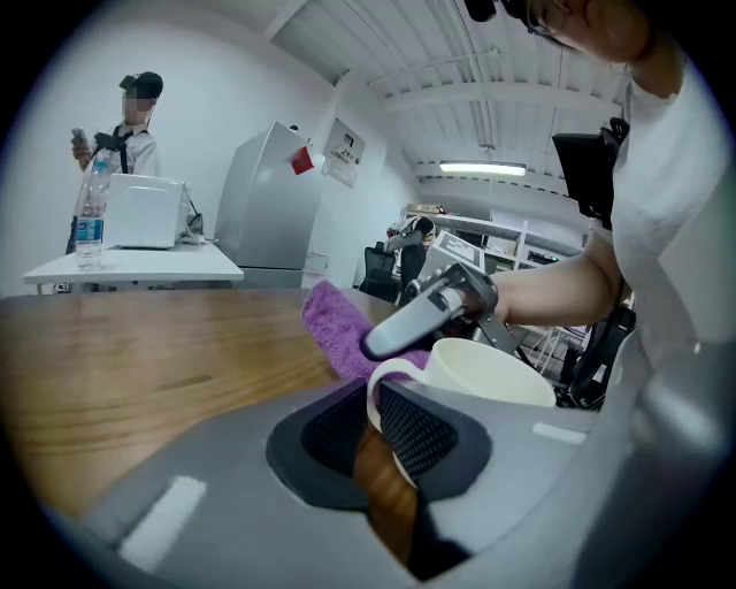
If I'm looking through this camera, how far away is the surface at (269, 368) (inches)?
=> 6.6 in
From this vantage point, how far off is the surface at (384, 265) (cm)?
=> 253.3 cm
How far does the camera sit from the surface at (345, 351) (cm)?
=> 13.1 cm
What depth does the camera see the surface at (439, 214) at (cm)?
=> 270.8 cm
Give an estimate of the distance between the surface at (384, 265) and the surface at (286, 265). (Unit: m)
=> 1.607 m
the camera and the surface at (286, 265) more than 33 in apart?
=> yes
